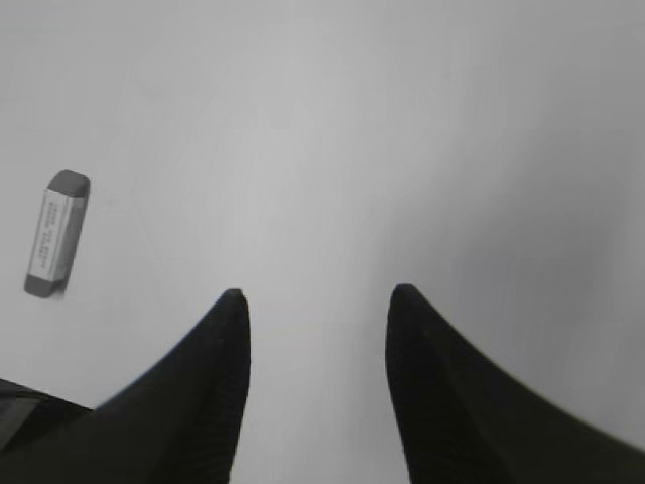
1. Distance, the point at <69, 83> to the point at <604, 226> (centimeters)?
26 centimeters.
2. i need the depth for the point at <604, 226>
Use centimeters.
23 centimeters.
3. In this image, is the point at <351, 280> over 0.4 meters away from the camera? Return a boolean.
False
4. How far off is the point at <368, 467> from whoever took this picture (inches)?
10 inches.
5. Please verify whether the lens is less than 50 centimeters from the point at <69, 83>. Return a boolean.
True
